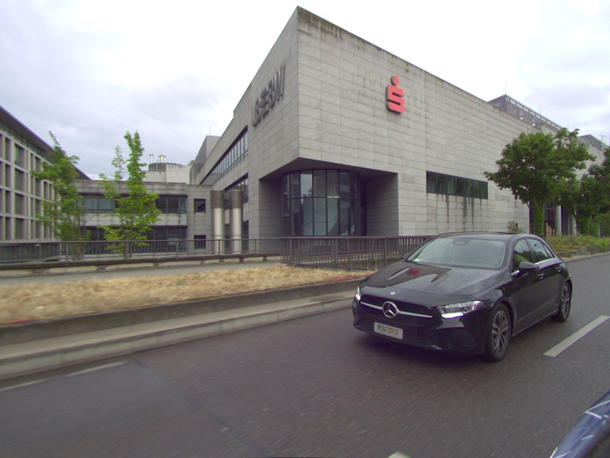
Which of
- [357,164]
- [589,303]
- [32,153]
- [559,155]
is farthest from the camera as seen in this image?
[32,153]

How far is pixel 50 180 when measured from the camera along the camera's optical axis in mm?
17428

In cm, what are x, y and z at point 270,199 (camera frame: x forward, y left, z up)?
(2734, 253, 205)

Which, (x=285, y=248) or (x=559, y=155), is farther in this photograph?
(x=559, y=155)

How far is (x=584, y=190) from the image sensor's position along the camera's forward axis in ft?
115

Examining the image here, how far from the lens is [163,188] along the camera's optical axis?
148 ft

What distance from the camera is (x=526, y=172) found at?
26486 millimetres

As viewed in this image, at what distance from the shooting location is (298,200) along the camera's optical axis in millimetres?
25462

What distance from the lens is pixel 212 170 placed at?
49268 millimetres

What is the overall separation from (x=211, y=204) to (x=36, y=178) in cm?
836

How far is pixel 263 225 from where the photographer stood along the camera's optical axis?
88.3ft

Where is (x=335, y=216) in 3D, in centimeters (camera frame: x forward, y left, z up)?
(2442, -194, 76)

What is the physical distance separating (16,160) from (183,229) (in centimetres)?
3396

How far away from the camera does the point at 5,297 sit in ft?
21.5

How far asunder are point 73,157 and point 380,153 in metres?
16.8

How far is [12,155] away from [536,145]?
2608 inches

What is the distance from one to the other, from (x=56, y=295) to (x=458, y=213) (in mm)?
28896

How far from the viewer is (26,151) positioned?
2406 inches

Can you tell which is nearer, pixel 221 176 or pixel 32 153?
pixel 221 176

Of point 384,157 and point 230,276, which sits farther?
point 384,157

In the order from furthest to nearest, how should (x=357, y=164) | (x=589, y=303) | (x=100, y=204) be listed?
(x=100, y=204), (x=357, y=164), (x=589, y=303)

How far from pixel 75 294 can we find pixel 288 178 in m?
17.9

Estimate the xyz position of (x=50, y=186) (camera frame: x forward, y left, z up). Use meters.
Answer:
(17.51, 12.03, 1.93)
